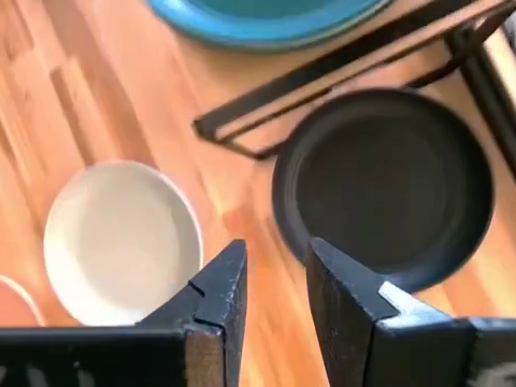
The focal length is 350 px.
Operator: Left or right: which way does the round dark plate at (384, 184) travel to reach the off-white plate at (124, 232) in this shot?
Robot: Left
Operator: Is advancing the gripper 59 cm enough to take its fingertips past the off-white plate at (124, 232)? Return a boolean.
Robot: True
